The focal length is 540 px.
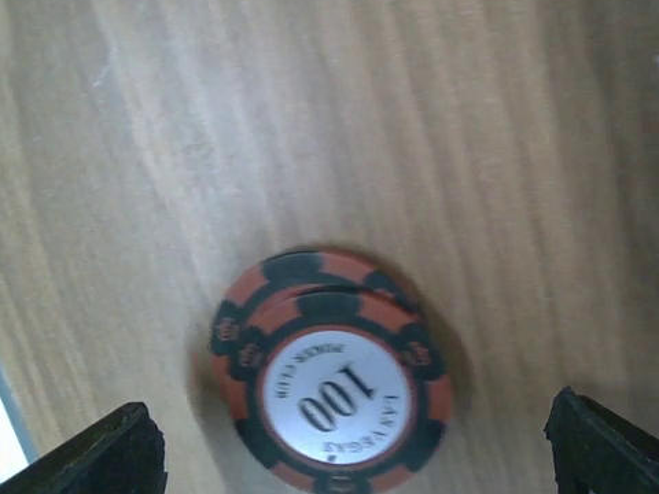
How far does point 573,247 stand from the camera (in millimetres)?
92

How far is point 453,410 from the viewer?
102mm

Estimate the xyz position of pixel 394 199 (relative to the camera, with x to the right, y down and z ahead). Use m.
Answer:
(0.012, -0.008, 0.095)

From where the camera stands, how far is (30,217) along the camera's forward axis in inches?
4.26

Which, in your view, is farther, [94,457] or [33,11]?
[33,11]

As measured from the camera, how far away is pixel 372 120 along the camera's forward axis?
93 millimetres

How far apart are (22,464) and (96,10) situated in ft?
0.32

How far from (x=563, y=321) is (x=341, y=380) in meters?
0.04

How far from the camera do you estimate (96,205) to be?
0.345 feet

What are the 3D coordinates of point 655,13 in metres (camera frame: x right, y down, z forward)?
(0.052, -0.037, 0.082)

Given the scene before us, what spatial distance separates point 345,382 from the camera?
0.09 metres

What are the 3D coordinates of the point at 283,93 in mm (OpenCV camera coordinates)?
(-8, -27, 95)

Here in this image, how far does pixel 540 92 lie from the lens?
8.8 centimetres

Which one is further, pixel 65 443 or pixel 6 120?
pixel 6 120

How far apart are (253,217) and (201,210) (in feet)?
0.03

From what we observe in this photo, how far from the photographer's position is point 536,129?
0.292 ft

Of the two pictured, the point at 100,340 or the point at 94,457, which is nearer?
the point at 94,457

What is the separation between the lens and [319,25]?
3.60 inches

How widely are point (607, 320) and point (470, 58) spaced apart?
0.05 metres

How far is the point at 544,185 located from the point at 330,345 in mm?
46
